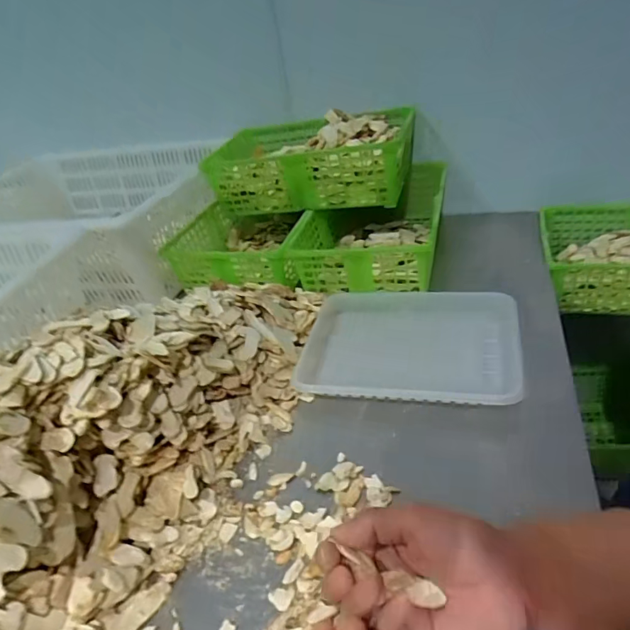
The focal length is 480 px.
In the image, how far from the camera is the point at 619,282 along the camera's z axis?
742 mm

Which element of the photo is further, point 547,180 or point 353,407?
point 547,180

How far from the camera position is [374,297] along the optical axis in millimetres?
706

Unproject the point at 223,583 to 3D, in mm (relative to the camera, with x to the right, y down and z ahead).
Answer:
(-81, 235, 419)

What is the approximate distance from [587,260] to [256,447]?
0.695 meters

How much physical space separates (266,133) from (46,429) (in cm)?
74.7

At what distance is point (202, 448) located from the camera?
52.3 cm

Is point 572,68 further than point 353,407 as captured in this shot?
Yes

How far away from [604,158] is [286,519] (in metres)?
1.057

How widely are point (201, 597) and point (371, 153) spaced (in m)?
0.621

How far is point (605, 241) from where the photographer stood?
86.3cm

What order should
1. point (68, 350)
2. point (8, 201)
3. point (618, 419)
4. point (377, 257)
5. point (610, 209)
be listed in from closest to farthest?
point (68, 350) < point (377, 257) < point (610, 209) < point (618, 419) < point (8, 201)

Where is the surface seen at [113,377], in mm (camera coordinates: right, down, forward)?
(-196, 61, 465)

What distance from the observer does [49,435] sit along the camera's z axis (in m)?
0.436

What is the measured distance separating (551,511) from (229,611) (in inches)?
13.55

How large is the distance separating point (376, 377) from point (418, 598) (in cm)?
35.3

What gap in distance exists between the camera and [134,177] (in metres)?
1.118

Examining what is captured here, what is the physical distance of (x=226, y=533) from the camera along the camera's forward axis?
45.8cm

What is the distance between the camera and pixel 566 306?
2.594 feet

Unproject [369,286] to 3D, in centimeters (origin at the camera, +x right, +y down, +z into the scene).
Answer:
(8.4, -4.4, 72.9)

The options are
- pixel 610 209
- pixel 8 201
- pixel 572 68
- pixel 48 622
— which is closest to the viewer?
pixel 48 622

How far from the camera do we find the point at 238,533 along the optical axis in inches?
17.94
